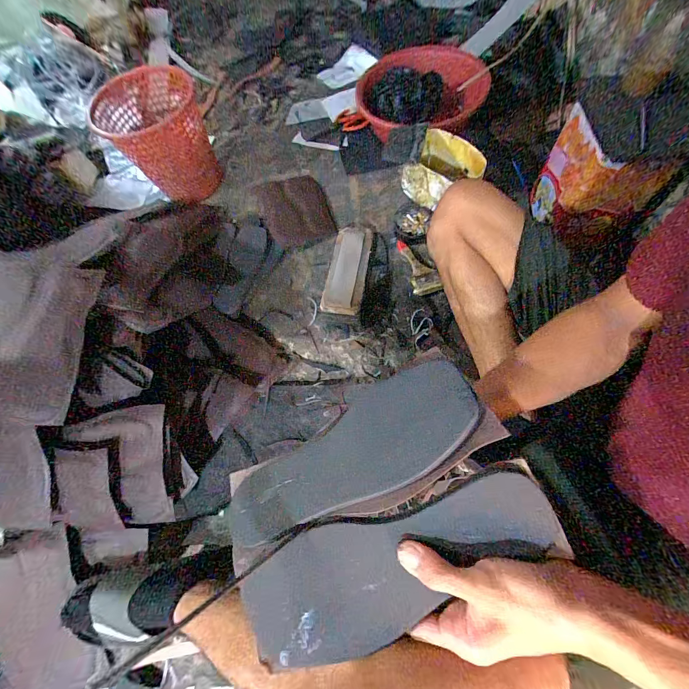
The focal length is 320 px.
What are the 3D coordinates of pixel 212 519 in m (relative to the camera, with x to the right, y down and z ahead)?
(-0.243, 0.322, 0.580)

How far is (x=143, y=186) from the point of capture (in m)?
1.03

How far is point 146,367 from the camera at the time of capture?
0.58m

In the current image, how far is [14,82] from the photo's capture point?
1169mm

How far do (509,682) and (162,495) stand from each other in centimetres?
52.7

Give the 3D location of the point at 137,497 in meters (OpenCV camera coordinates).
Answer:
(-0.346, 0.256, 0.528)

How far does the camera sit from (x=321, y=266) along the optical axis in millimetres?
783

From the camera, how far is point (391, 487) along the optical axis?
25.0cm

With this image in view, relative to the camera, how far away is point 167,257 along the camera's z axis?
0.69 m

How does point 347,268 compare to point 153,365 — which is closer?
point 153,365

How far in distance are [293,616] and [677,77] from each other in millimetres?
833

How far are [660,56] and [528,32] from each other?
1.559 feet

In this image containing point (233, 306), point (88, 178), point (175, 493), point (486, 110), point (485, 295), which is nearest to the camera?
point (485, 295)

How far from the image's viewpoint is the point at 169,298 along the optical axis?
0.65 meters

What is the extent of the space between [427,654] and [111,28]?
6.821 ft

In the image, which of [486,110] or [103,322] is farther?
[486,110]

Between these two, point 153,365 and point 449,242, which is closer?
point 449,242

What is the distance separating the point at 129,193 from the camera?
1.05 metres

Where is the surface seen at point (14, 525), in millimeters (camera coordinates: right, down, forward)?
(-536, 295, 513)

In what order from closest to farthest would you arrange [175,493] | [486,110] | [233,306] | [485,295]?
[485,295], [175,493], [233,306], [486,110]

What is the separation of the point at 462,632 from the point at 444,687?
3.7 cm

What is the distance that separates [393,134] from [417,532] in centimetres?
84.2

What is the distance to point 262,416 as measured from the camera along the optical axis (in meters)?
0.64
